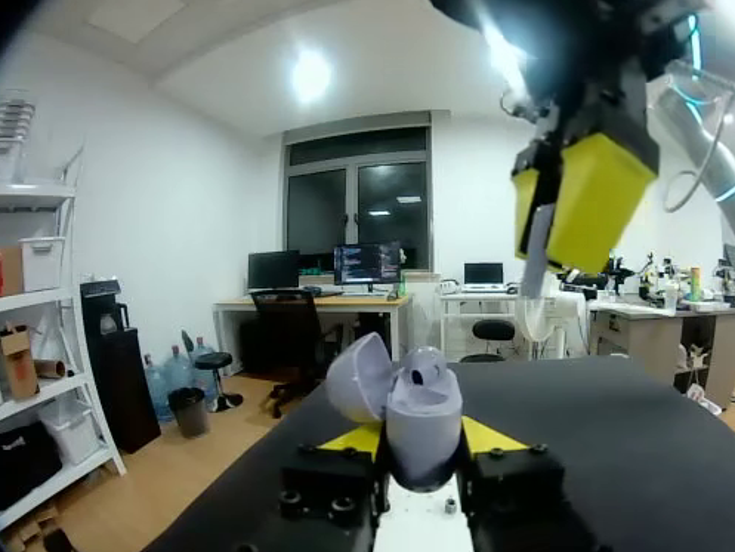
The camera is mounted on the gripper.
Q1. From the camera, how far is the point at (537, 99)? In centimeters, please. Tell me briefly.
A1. The point at (537, 99) lies at roughly 11.9 centimeters from the camera.

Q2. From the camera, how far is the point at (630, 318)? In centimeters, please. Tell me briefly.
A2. The point at (630, 318) lies at roughly 105.2 centimeters from the camera.

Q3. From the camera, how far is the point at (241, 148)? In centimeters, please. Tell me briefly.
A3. The point at (241, 148) lies at roughly 291.4 centimeters from the camera.

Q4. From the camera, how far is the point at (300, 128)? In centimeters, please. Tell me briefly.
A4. The point at (300, 128) lies at roughly 319.3 centimeters from the camera.

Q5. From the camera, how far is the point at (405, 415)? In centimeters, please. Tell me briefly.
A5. The point at (405, 415) lies at roughly 8.5 centimeters from the camera.

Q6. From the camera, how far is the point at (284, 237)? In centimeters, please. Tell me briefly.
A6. The point at (284, 237) lies at roughly 342.3 centimeters from the camera.

